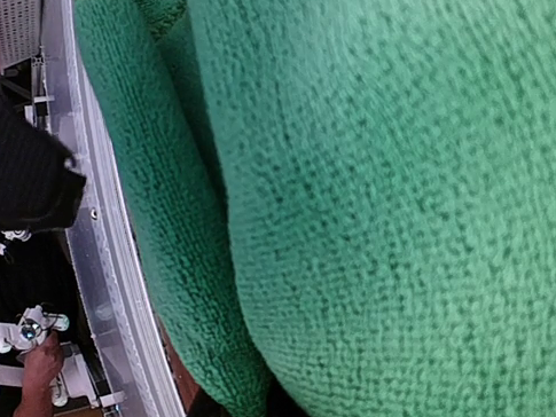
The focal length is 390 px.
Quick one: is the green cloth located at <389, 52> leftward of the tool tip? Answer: no
